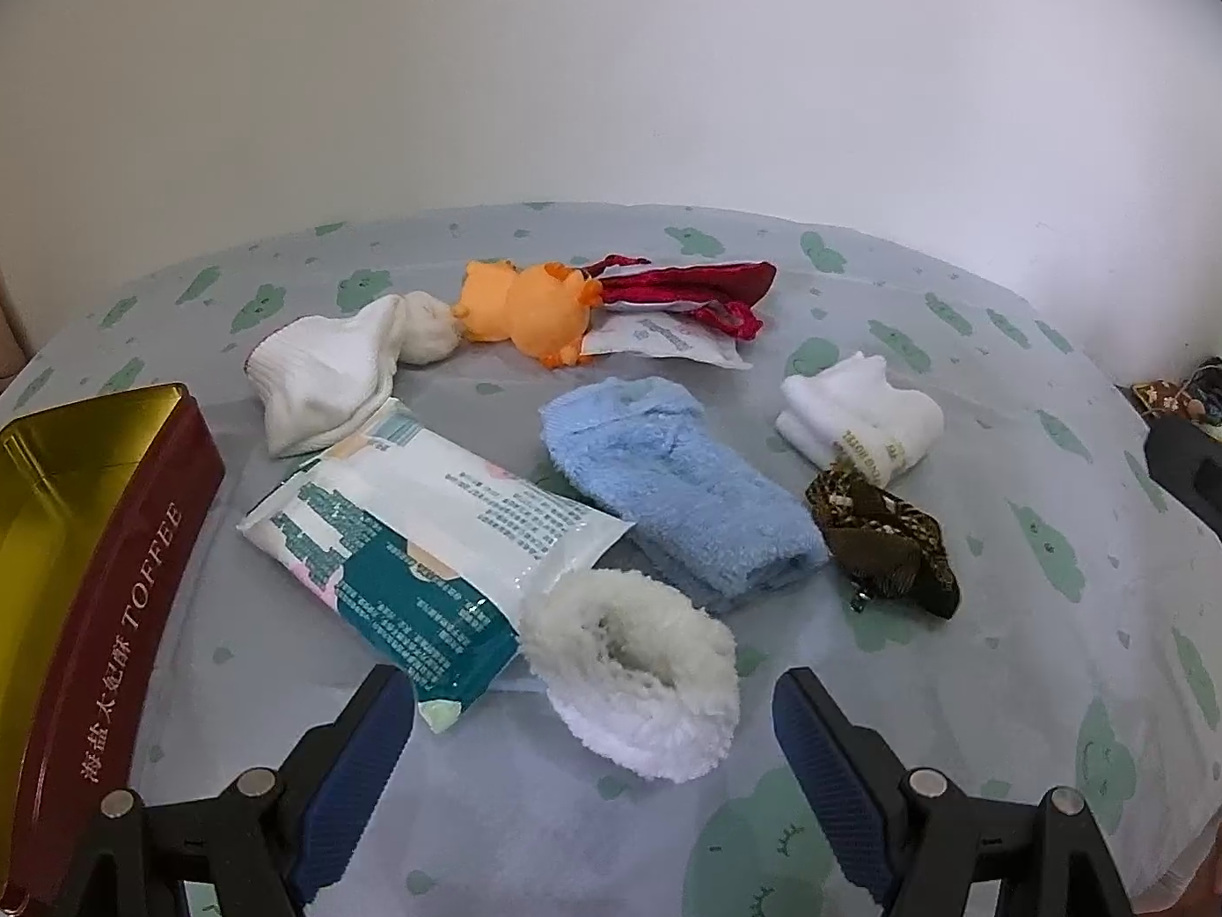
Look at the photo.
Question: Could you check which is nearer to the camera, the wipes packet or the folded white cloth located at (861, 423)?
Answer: the wipes packet

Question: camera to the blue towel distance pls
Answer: 18cm

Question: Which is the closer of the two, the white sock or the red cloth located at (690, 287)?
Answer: the white sock

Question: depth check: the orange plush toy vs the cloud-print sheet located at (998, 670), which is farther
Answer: the orange plush toy

